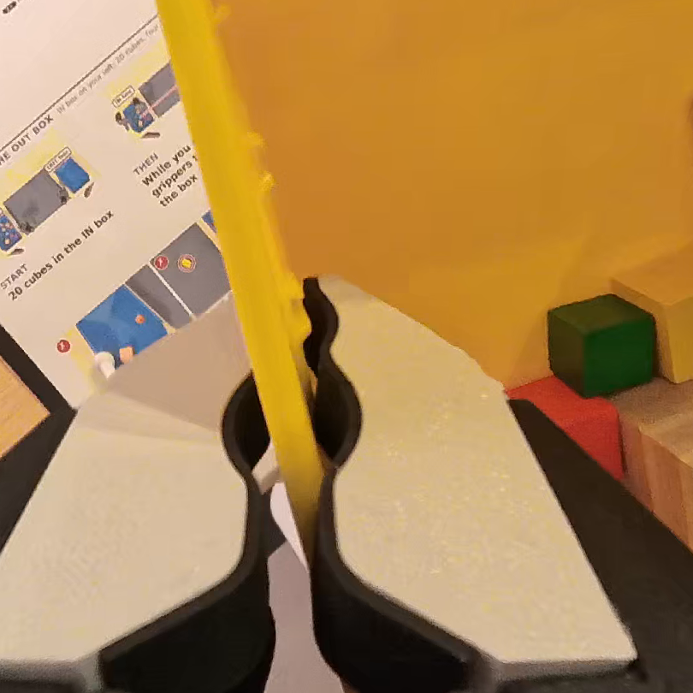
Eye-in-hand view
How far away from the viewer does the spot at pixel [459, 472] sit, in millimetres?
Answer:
84
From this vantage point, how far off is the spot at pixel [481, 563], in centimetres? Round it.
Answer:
7
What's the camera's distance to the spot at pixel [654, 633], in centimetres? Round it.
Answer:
7
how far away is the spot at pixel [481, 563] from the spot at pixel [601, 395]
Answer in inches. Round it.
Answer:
5
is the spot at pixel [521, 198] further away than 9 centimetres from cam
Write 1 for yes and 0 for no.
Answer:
1
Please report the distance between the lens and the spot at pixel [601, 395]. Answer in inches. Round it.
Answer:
8
